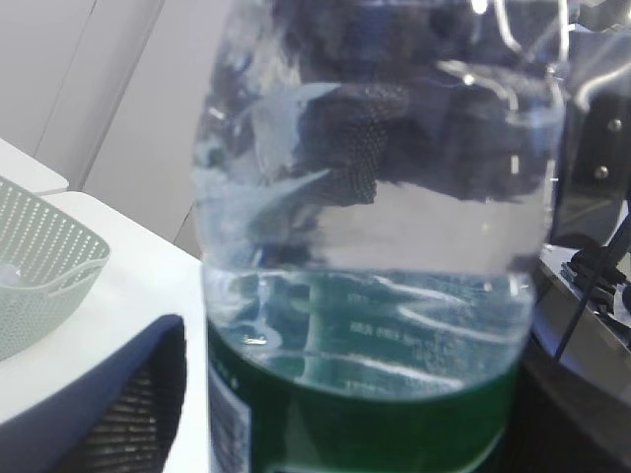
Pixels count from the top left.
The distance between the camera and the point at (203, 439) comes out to 18.1 in.
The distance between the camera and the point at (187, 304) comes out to 25.4 in.
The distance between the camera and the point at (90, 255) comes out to 20.1 in.
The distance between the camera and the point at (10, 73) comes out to 53.4 in.
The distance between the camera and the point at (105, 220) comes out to 29.2 in.
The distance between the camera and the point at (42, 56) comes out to 56.3 in.
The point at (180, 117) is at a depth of 74.4 in.
